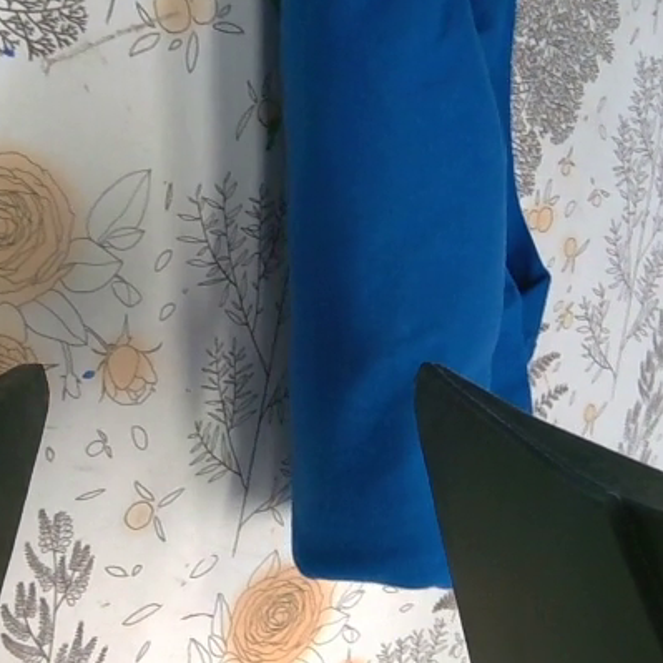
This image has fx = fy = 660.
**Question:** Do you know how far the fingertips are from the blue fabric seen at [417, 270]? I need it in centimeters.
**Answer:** About 5.7 centimeters from the blue fabric seen at [417, 270].

